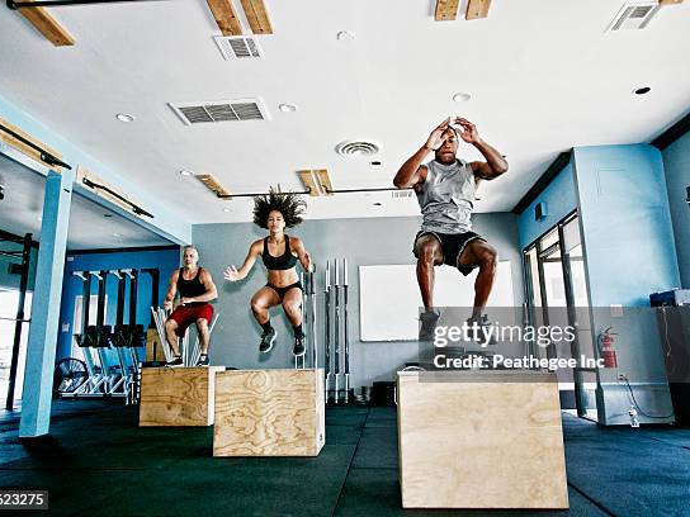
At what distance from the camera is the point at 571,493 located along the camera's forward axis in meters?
2.51

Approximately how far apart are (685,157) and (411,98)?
331 cm

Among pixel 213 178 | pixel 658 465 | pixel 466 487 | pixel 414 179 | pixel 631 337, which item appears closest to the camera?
pixel 466 487

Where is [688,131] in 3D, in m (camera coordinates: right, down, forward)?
(3.90, -1.45, 5.17)

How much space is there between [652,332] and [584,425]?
1365 millimetres

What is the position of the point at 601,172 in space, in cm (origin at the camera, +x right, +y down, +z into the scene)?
(325, -108, 576)

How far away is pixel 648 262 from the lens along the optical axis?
216 inches

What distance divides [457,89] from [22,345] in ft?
33.0

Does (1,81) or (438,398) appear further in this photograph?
(1,81)

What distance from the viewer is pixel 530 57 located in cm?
410

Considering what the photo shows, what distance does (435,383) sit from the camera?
232 cm

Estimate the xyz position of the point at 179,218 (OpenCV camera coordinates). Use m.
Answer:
(-3.15, -0.76, 8.74)

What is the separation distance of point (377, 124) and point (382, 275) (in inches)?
148

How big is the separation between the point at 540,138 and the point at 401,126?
1.79 meters

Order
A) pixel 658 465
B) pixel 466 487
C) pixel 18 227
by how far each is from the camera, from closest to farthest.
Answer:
pixel 466 487
pixel 658 465
pixel 18 227

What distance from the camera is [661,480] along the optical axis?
2748mm

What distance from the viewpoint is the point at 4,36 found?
375 cm

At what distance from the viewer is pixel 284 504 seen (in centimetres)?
234

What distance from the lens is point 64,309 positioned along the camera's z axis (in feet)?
34.8

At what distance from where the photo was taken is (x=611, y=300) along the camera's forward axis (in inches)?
215

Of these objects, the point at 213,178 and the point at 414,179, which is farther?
the point at 213,178

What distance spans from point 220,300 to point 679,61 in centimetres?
760

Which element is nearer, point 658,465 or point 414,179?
point 414,179
